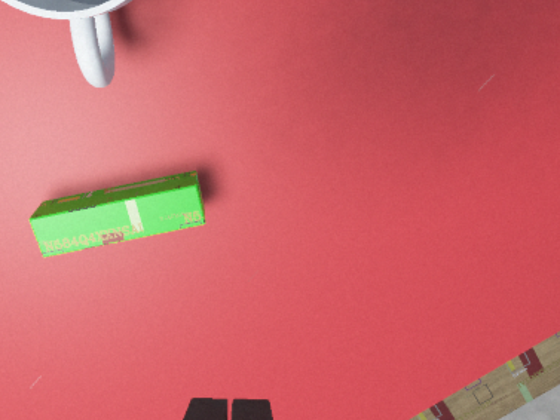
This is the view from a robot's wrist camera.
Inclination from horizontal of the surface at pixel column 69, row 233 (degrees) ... 0
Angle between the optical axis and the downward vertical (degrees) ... 21
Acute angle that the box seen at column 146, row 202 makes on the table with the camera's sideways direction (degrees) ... 9
